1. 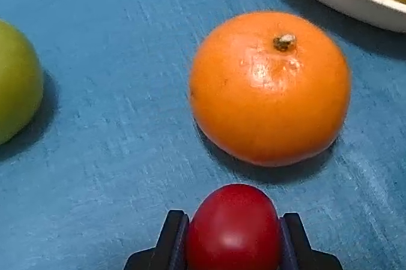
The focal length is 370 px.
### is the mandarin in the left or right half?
Right.

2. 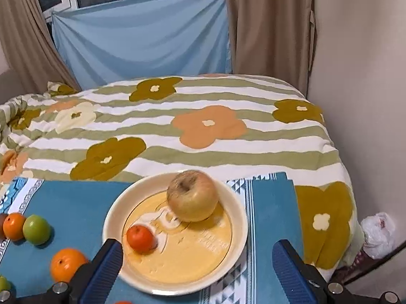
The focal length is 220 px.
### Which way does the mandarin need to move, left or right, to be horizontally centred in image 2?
Right.

